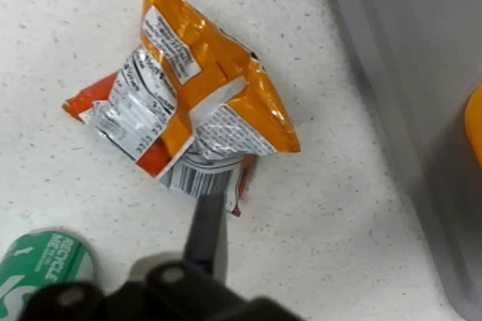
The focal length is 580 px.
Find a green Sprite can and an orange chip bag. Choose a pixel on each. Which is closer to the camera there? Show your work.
Green Sprite can: at (48, 259), depth ~ 34.9 cm
Orange chip bag: at (189, 111), depth ~ 29.4 cm
Comparison: 29.4 < 34.9
Closer to the camera: orange chip bag
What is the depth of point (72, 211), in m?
0.37
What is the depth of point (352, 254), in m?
0.39
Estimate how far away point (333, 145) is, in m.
0.36
